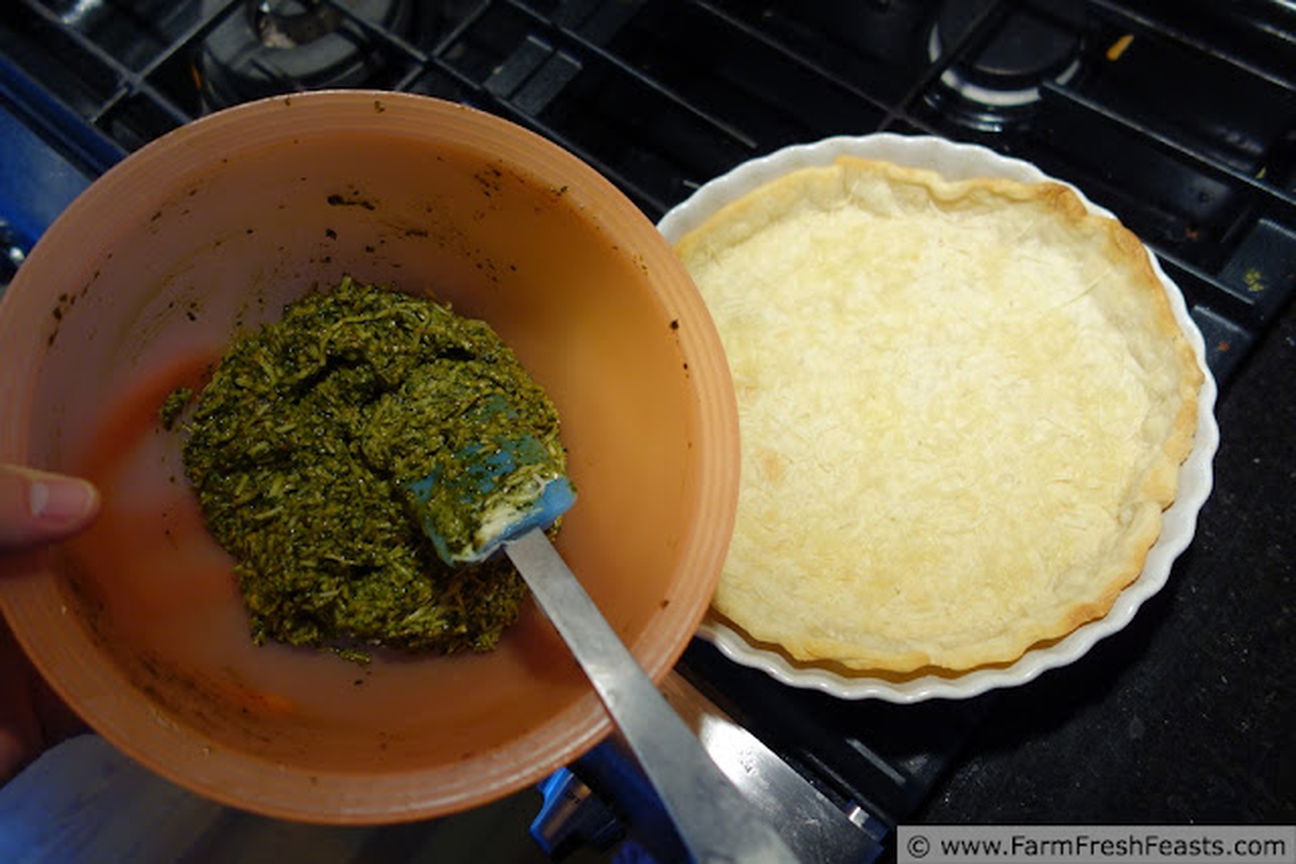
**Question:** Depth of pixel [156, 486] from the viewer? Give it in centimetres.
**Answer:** 47.9 cm.

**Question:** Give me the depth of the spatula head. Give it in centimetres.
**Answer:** 44.2 cm.

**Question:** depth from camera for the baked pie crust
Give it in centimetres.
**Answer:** 54.8 cm.

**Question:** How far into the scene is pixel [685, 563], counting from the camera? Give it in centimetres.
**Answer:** 44.0 cm.

